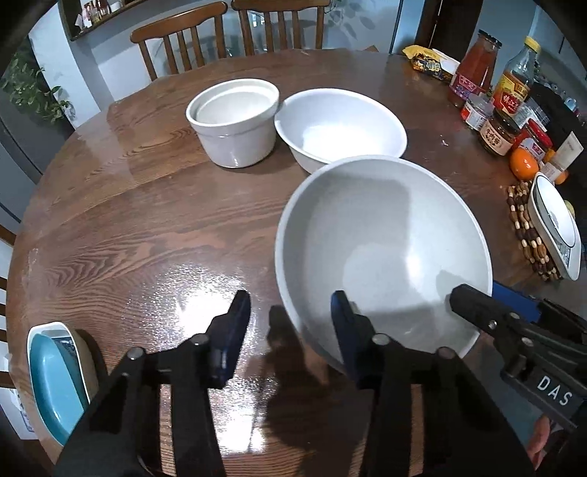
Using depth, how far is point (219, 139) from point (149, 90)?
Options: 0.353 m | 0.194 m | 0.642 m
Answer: 0.353 m
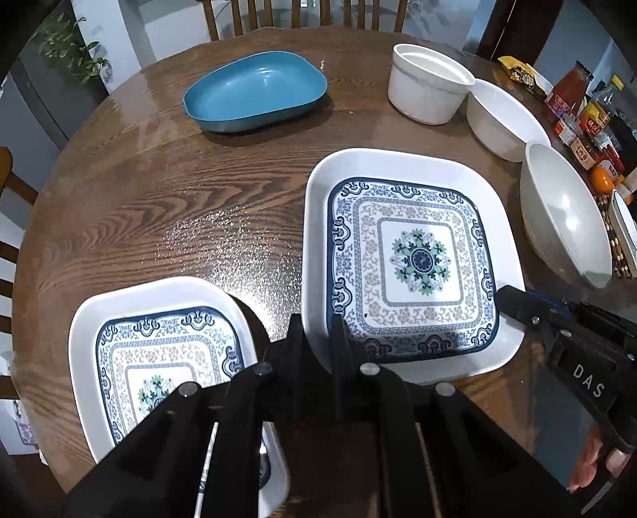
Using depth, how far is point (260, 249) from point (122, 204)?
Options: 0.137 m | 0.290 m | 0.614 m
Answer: 0.137 m
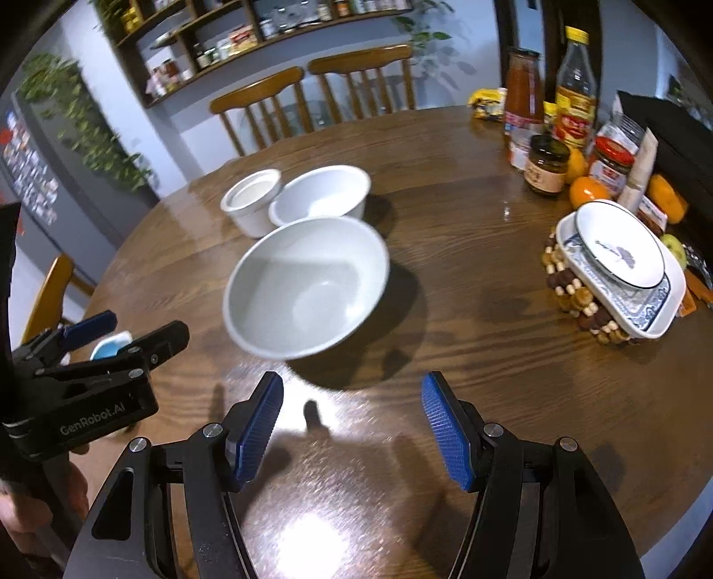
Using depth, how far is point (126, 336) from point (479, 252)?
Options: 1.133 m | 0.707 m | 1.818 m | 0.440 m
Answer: 0.440 m
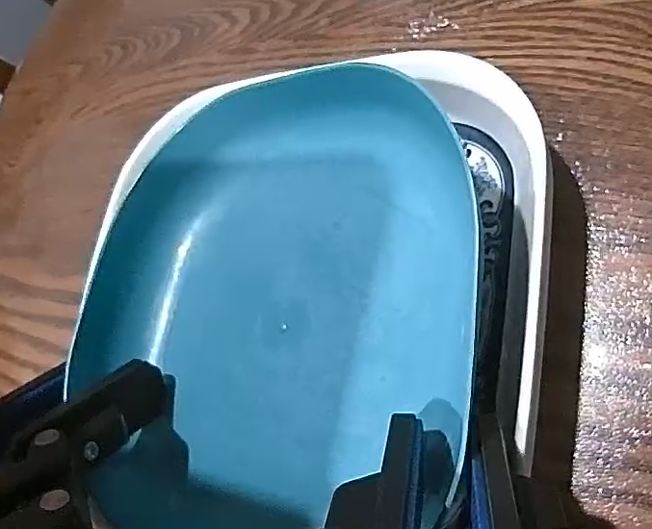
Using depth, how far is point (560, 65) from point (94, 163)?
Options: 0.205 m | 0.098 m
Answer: 0.205 m
